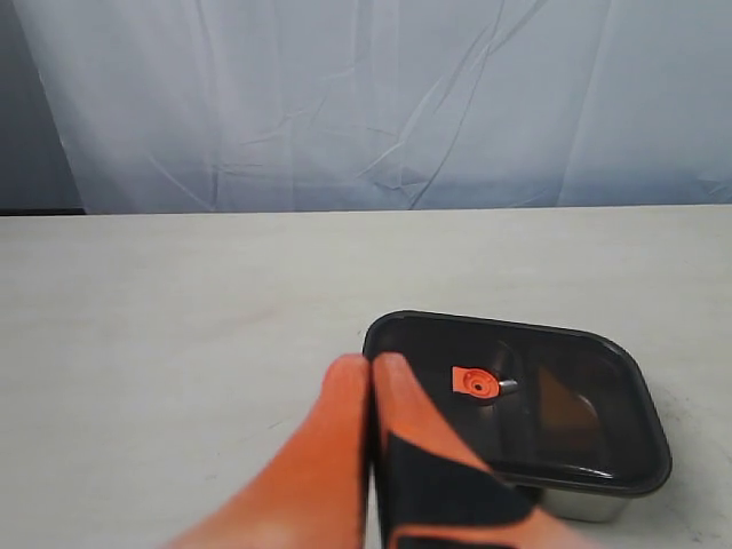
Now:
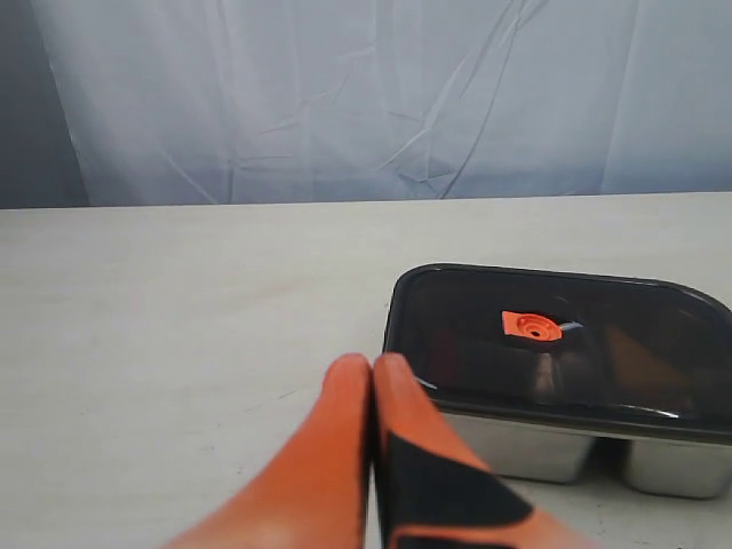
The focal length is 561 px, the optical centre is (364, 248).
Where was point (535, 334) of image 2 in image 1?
[478, 388]
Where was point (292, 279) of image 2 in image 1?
[276, 302]
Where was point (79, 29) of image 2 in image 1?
[67, 44]
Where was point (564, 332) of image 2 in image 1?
[501, 388]
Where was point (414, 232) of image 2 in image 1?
[386, 249]
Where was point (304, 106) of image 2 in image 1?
[286, 120]
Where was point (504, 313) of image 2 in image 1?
[454, 369]
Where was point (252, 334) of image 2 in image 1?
[242, 361]
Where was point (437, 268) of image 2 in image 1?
[401, 316]
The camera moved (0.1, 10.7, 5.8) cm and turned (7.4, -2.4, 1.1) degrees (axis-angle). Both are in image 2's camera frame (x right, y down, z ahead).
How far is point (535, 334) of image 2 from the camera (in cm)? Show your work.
In image 1: (478, 388)
Lens distortion: small
With the camera's turn undone = (478, 388) rotated by (-7.4, 2.4, -1.1) degrees = (512, 467)
Parallax in y = 467 − 334 = 133 px
Pixels from centre = 467 − 248 = 219 px
Depth = (focal length × move down − pixels from centre × move ahead) / parallax = (561 × 10.7 − 219 × 5.8) / 133 = (6002.7 − 1270.2) / 133 = 4732.5 / 133 = 35.6 cm
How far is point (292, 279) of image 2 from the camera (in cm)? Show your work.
In image 1: (276, 302)
Lens distortion: small
With the camera's turn undone = (276, 302) rotated by (-7.4, 2.4, -1.1) degrees = (300, 377)
Parallax in y = 377 − 279 = 98 px
Pixels from centre = 377 − 248 = 129 px
Depth = (focal length × move down − pixels from centre × move ahead) / parallax = (561 × 10.7 − 129 × 5.8) / 98 = (6002.7 − 748.2) / 98 = 5254.5 / 98 = 53.6 cm
